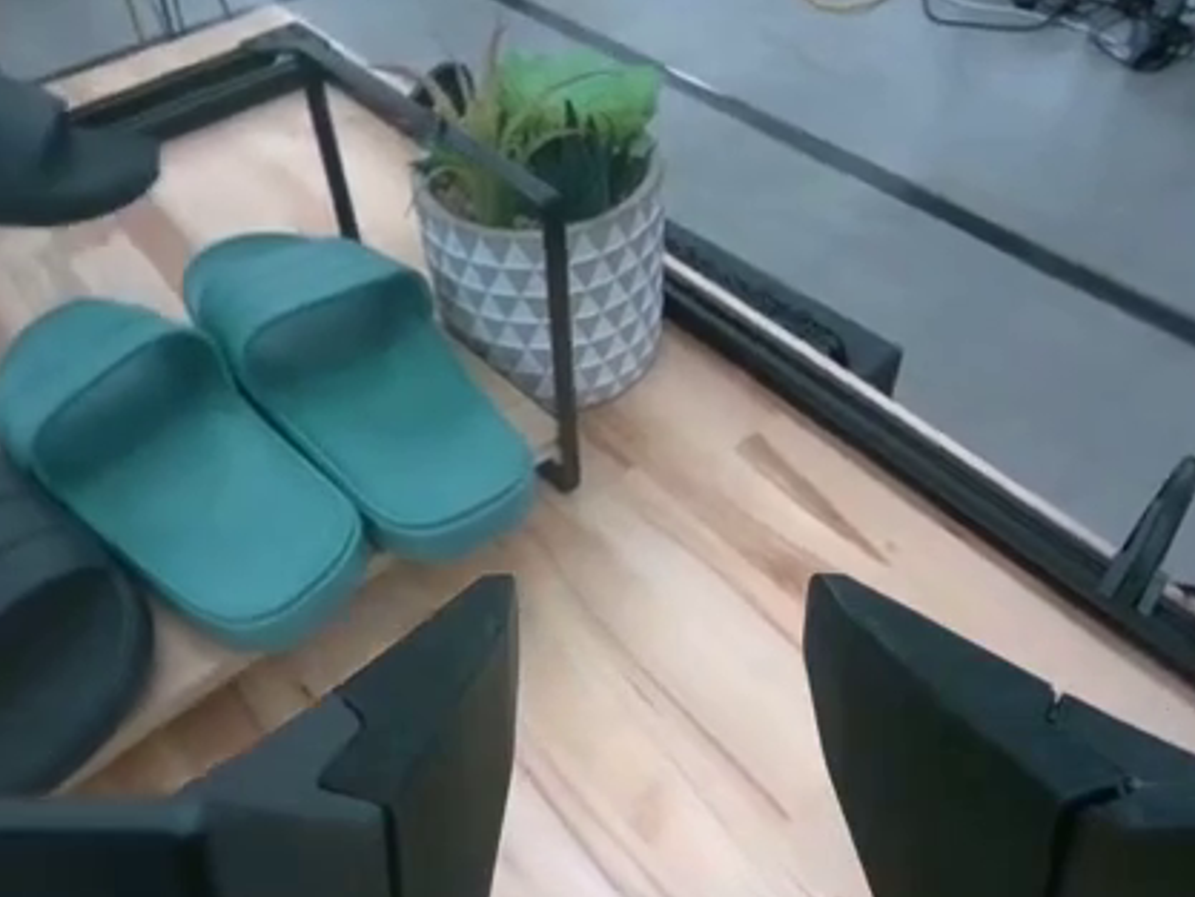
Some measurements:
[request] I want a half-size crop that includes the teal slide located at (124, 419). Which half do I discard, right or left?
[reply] right
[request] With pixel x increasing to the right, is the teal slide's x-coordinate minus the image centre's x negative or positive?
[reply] negative
